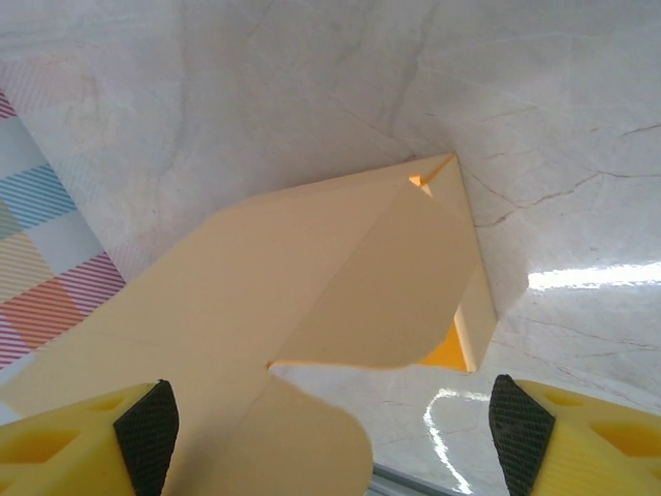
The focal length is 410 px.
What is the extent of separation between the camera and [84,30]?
363 millimetres

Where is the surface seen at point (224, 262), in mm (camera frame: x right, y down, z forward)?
(-46, 6, 185)

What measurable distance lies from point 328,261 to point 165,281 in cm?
9.7

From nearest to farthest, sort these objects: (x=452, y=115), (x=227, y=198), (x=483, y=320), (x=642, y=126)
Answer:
(x=642, y=126) < (x=452, y=115) < (x=483, y=320) < (x=227, y=198)

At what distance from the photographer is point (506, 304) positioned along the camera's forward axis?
0.715ft

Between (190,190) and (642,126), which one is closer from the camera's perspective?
(642,126)

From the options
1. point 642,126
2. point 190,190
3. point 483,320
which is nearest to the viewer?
point 642,126

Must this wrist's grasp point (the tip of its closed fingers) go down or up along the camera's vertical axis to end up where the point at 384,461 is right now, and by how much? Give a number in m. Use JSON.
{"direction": "down", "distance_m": 0.173}

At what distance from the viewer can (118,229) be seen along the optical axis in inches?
22.67

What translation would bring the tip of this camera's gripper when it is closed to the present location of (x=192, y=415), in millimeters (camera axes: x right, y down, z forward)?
(-38, 11, 19)

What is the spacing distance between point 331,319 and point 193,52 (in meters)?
0.24

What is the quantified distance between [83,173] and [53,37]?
0.19 m

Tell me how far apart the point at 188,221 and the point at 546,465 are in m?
0.40

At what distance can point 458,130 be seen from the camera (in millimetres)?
188

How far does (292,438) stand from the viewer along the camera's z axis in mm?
95

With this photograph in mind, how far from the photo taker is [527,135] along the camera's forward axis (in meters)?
0.17

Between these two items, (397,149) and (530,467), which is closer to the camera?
(530,467)

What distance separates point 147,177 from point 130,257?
0.724ft

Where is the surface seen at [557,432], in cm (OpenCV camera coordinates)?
(3.9, 3.0, 6.7)

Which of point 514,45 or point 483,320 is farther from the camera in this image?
point 483,320

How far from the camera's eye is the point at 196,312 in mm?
158

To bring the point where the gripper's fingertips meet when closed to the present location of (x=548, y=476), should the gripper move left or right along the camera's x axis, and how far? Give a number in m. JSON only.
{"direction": "right", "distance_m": 0.037}

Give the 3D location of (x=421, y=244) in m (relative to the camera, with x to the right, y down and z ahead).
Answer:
(0.035, -0.002, 0.146)

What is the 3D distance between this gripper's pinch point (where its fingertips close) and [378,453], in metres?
0.35

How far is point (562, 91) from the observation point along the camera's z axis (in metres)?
0.15

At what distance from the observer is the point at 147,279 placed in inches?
8.34

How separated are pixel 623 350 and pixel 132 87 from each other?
40.4cm
